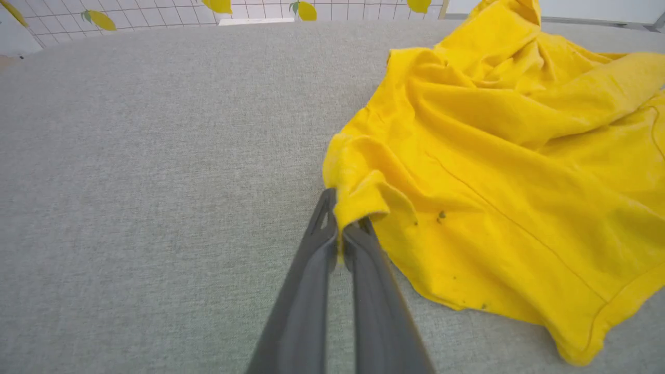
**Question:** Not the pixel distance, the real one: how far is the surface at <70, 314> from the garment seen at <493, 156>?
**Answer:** 26.8cm

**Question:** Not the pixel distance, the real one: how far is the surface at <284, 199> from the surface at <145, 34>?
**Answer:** 29.0cm

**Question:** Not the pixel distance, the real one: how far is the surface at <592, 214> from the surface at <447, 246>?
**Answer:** 9.3cm

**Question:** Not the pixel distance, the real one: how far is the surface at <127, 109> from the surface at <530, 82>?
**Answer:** 32.8cm

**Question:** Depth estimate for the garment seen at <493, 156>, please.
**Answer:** 17.0cm

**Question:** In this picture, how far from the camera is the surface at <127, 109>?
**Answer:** 20.8cm

